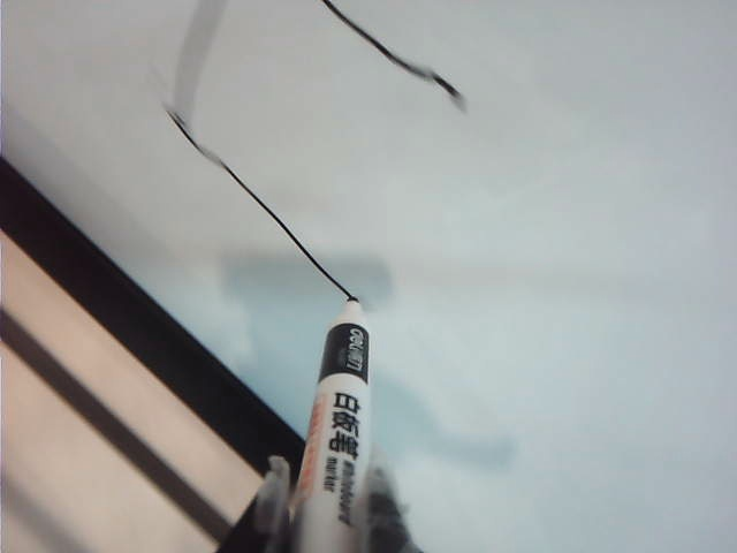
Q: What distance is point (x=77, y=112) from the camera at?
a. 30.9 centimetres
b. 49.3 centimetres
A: a.
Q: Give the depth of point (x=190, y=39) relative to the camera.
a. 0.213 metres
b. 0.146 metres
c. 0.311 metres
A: c.
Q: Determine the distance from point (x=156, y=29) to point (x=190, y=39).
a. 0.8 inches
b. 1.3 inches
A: a.
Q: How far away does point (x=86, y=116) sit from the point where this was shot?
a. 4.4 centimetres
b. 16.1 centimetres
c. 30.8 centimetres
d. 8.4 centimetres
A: c.
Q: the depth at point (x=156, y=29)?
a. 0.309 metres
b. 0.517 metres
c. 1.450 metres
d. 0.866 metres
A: a.
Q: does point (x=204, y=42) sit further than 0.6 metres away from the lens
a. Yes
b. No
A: b.
